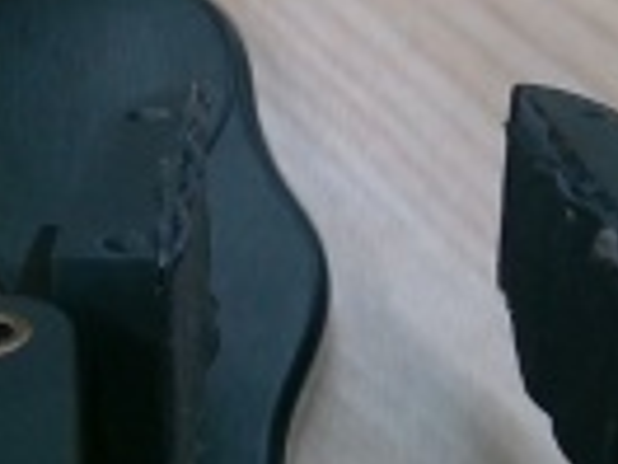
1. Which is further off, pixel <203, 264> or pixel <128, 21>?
pixel <128, 21>
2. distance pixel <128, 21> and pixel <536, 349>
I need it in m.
0.079 m
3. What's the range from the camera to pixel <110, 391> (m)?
0.073 m
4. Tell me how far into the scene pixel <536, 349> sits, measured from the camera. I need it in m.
0.090 m
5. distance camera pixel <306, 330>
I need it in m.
0.122 m
